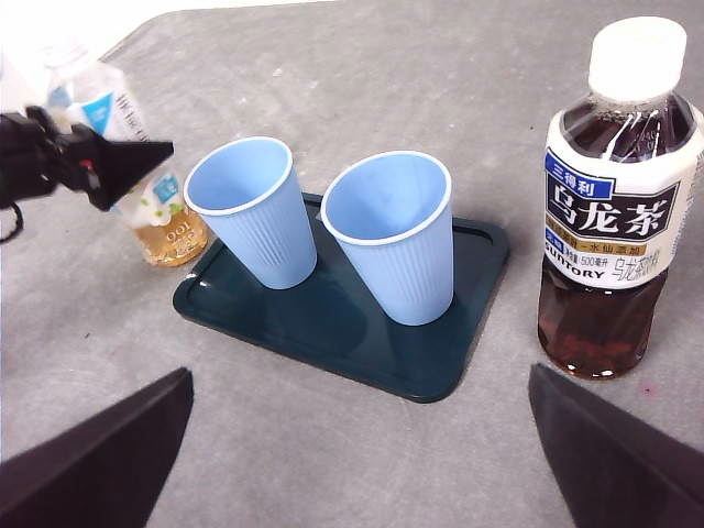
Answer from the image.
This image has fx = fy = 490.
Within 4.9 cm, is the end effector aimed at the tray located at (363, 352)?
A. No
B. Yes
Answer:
A.
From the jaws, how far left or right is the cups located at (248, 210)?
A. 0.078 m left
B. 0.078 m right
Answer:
A.
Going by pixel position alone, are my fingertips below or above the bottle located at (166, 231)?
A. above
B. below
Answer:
B.
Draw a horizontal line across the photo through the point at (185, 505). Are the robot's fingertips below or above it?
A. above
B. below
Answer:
A.
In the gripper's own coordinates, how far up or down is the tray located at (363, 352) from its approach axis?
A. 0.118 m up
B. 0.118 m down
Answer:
B.
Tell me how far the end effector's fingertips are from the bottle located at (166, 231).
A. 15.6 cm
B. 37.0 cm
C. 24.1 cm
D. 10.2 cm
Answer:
B.
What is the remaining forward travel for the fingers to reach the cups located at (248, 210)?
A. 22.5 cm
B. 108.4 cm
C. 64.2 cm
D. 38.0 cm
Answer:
A.
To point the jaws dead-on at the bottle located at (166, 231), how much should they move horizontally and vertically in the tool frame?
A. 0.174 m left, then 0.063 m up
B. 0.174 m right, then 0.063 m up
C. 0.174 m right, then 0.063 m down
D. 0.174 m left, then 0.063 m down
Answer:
D.
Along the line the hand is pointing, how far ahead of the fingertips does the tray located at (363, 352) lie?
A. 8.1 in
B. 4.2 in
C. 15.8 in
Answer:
A.
